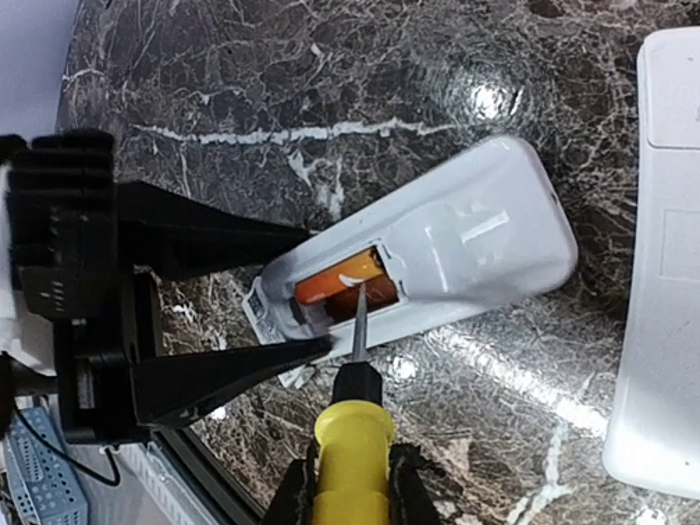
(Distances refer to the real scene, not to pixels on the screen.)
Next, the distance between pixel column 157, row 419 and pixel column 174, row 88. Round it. roughly 23 centimeters
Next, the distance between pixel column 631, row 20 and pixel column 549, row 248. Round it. roughly 8 centimeters
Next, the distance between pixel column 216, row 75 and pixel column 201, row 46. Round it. roughly 3 centimeters
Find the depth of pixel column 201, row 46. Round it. 27 centimeters, roughly.
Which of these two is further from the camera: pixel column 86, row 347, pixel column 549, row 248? Pixel column 86, row 347 is the more distant one.
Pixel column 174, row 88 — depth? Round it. The depth is 29 centimeters.
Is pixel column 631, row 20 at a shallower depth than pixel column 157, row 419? yes
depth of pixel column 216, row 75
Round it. Maybe 26 centimeters.
